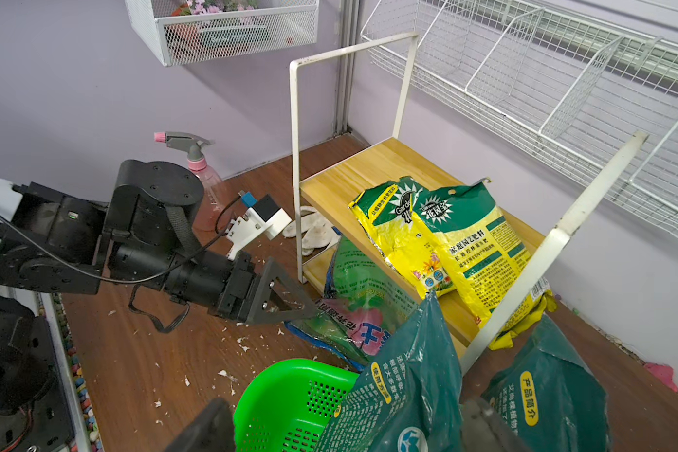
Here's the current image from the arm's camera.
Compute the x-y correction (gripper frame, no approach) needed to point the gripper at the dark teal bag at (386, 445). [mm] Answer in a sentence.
I'd say 23 millimeters right and 103 millimeters down.

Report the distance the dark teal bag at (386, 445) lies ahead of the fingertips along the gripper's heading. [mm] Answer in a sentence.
That'd be 58 millimeters.

